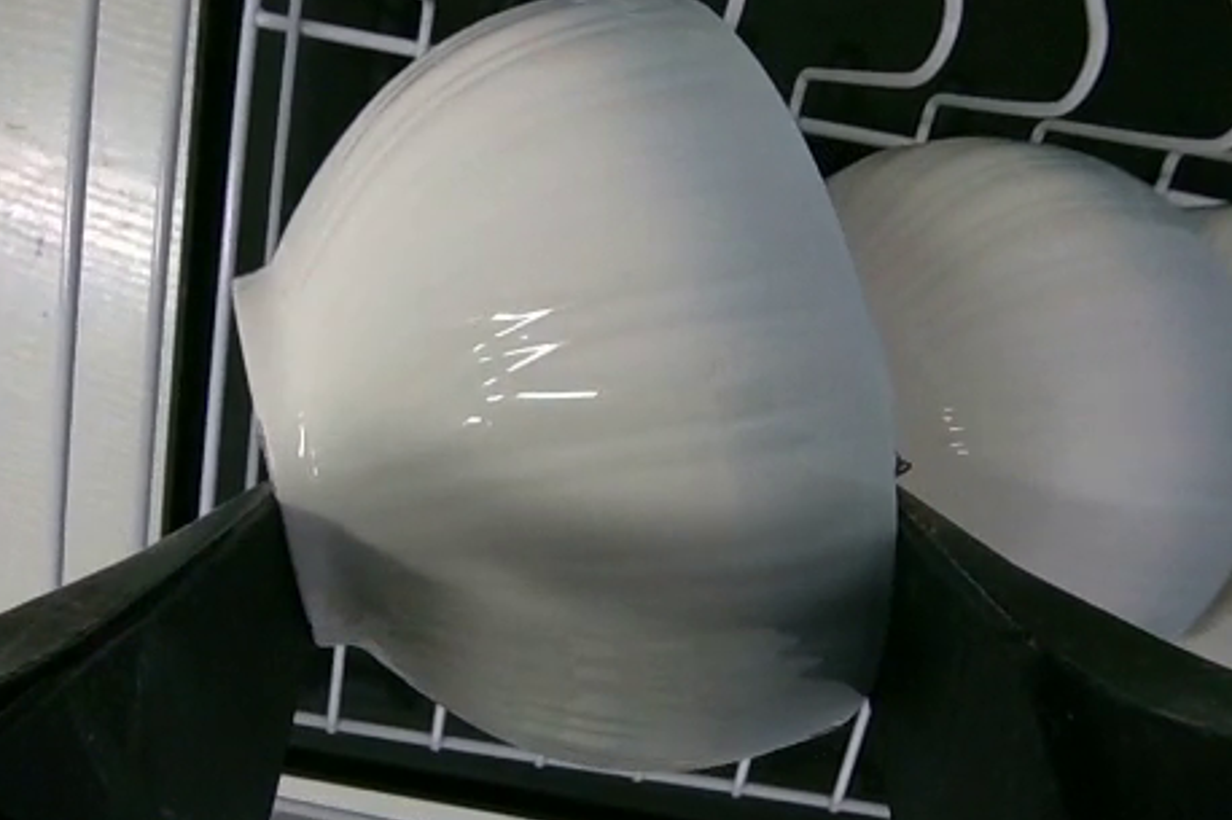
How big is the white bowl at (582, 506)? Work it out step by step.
Actual size: about 9.5 cm
Opposite edges: (471, 28), (671, 770)
Apparent size = sqrt((671 - 471)^2 + (770 - 28)^2) = 768 px
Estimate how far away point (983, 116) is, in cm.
27.8
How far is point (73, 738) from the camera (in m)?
0.08
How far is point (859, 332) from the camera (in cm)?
11.8
